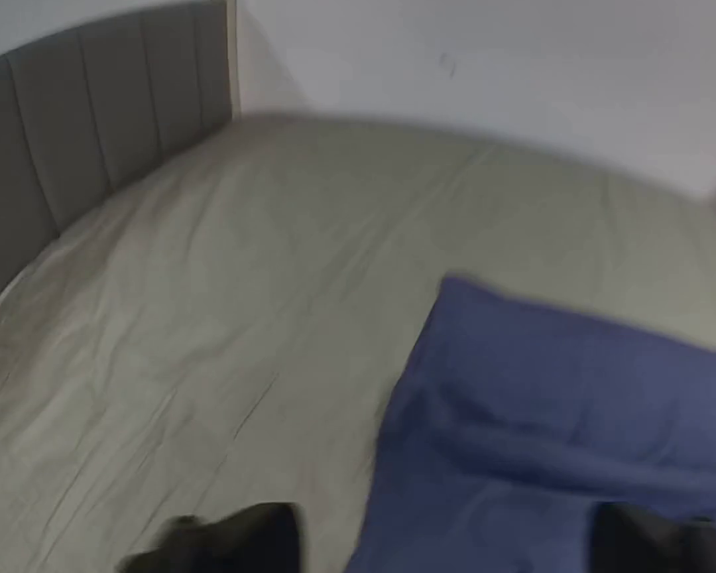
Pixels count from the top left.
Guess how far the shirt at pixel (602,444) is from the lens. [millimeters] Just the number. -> 241
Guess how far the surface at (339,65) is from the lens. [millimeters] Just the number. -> 890
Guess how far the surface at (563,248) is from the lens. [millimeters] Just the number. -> 455
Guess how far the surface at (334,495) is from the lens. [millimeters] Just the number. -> 234
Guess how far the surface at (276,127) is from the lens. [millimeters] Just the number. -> 825
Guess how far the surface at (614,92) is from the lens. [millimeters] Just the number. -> 691
